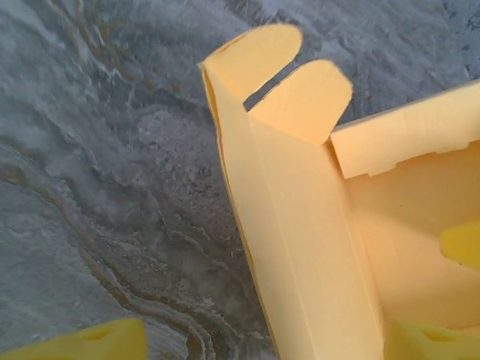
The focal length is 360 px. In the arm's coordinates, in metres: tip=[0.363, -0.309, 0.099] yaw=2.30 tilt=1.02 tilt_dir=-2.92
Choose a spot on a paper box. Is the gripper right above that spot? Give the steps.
Paper box: at (343, 212)
Spot straight below the gripper: (148, 343)
Offset right in the picture ≈ 0.107 m
Offset up in the picture ≈ 0.079 m
Picture right, in the arm's axes = (cos(yaw), sin(yaw)) = (cos(2.30), sin(2.30)) = (-0.666, 0.746)
Picture up, in the arm's axes = (-sin(yaw), cos(yaw)) = (-0.746, -0.666)
Move = offset right · picture right + offset up · picture up = 0.107 · (-0.666, 0.746) + 0.079 · (-0.746, -0.666) = (-0.130, 0.027) m
Target = tip + move = (0.363, -0.309) + (-0.130, 0.027) = (0.233, -0.282) m
Length of the move = √((-0.130)² + 0.027²) = 0.133 m
Lined up (within 0.02 m)? 0.133 ≥ 0.02, so no
